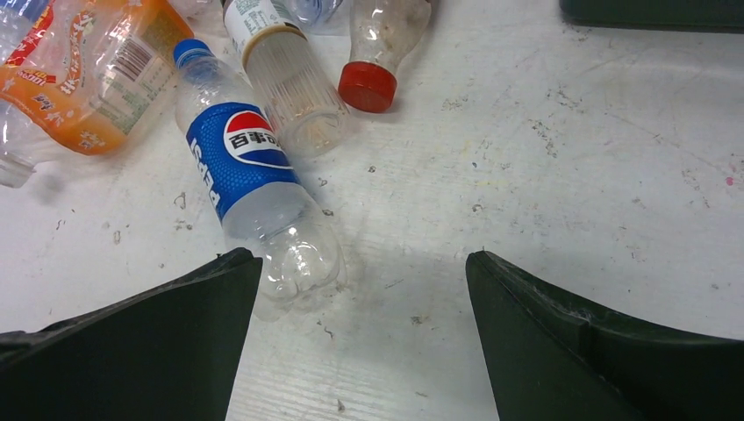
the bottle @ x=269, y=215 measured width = 52mm.
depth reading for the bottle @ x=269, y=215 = 220mm.
